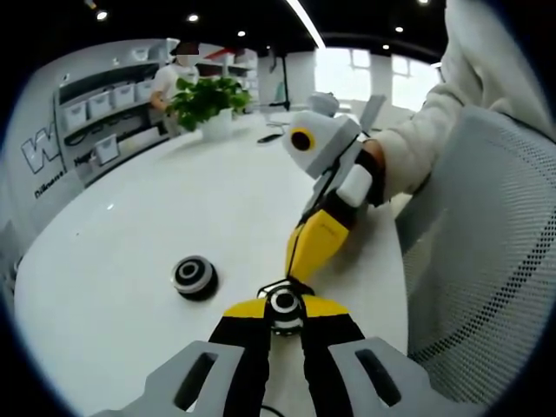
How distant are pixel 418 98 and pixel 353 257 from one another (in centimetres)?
594.0

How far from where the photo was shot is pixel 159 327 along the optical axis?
0.114 m

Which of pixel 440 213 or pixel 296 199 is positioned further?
pixel 296 199

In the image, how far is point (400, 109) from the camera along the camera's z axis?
3.836 m

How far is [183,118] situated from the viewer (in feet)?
1.960

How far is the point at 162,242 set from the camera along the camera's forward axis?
0.206 m

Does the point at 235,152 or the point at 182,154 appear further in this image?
the point at 182,154

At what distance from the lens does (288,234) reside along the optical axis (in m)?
0.210

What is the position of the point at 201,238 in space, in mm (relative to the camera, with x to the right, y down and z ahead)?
(-99, 30, 211)

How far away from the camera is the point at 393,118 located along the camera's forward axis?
409.1 centimetres

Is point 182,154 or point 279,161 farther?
point 182,154

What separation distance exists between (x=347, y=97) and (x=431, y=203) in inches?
212.33

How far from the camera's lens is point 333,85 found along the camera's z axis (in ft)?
13.450

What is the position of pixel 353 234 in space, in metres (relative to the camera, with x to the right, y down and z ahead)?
(0.081, 0.024, 0.202)

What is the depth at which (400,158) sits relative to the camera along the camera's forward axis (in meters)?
0.172

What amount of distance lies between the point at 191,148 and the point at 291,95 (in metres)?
5.027
